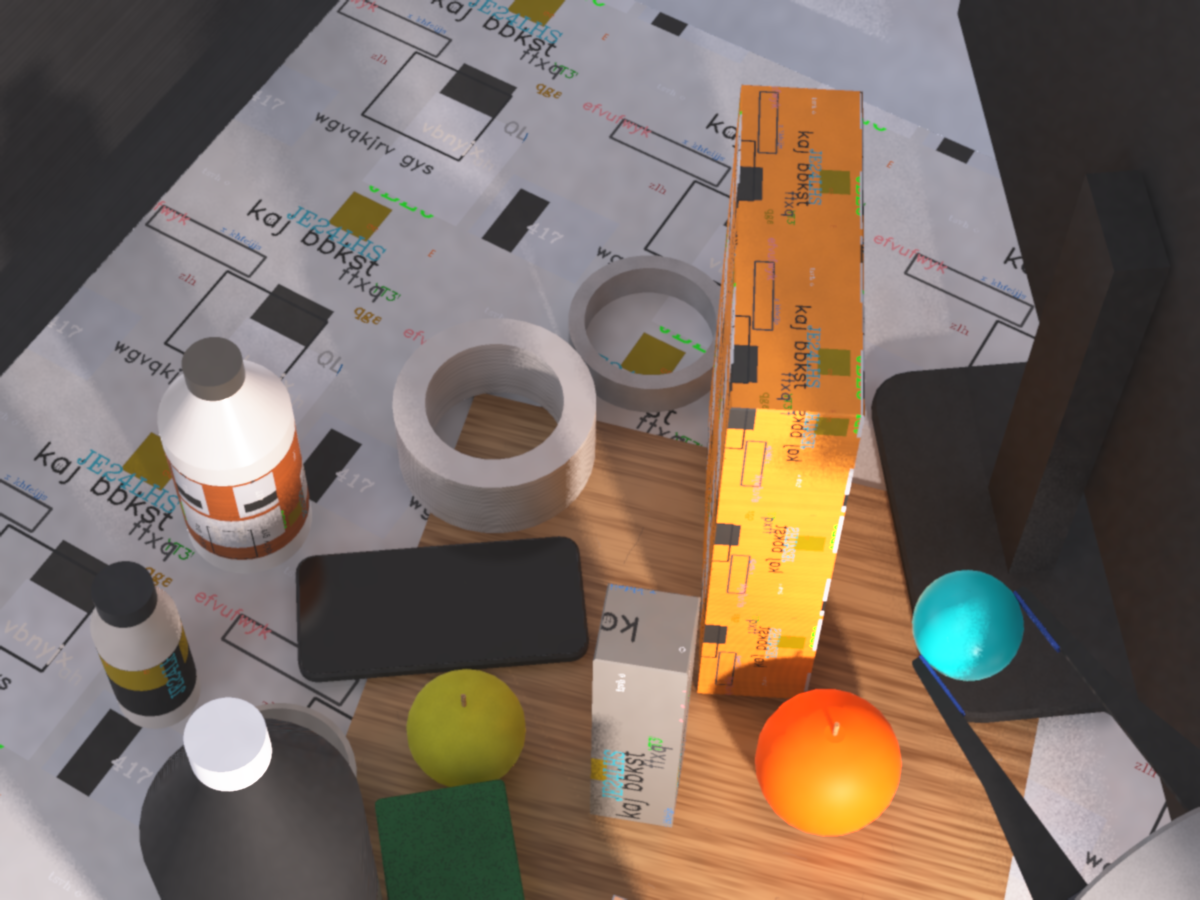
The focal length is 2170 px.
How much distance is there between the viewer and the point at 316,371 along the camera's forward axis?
1256 mm

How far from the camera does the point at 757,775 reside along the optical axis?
108.6cm

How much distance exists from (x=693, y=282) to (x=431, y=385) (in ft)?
0.568

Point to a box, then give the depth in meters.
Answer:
[783, 388], 0.922 meters

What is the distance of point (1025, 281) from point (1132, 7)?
33.7 cm

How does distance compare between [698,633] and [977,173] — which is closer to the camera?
[698,633]

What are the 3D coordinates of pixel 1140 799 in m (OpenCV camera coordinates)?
(0.278, 0.180, 1.120)

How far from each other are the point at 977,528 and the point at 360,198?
426 millimetres

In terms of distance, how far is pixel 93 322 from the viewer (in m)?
1.273

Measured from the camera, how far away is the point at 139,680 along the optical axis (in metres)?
1.086

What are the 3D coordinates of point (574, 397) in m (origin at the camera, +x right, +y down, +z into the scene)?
(-0.014, -0.029, 1.188)

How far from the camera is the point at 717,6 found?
1505 mm

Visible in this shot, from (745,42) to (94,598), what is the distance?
683 mm

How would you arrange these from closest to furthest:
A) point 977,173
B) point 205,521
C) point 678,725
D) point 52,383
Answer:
point 678,725, point 205,521, point 52,383, point 977,173

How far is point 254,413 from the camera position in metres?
1.092

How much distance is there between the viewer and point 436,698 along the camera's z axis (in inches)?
42.68

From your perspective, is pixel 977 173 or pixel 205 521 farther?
pixel 977 173

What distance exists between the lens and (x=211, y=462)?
3.586 feet
